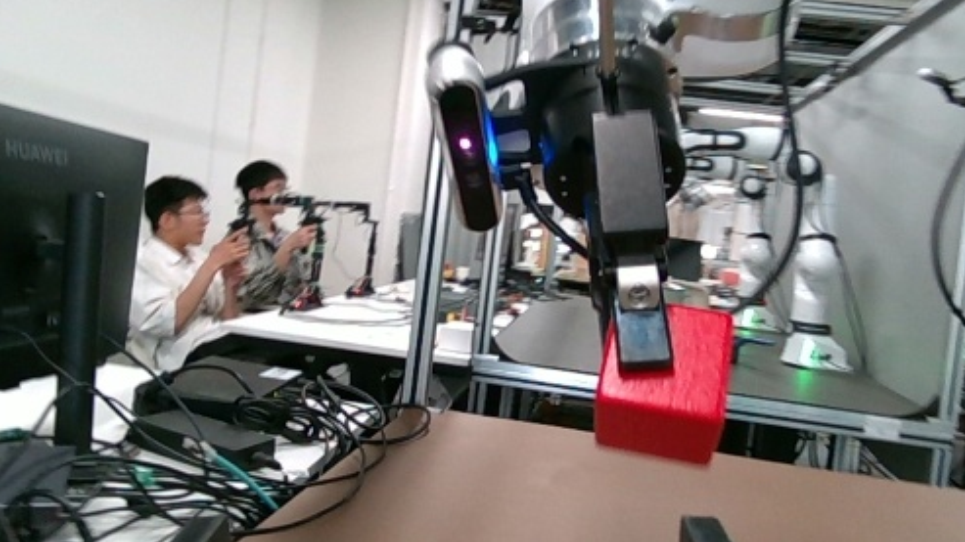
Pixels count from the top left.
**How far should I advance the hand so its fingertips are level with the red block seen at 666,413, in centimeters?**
19.4 cm

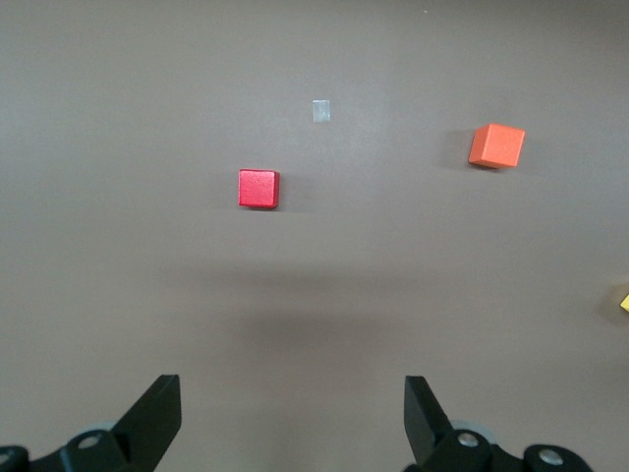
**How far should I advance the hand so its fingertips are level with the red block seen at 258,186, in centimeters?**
35.7 cm

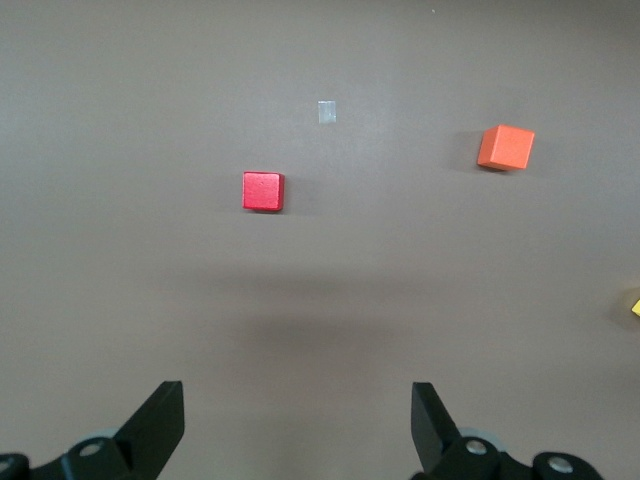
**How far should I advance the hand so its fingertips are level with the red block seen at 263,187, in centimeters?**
35.6 cm

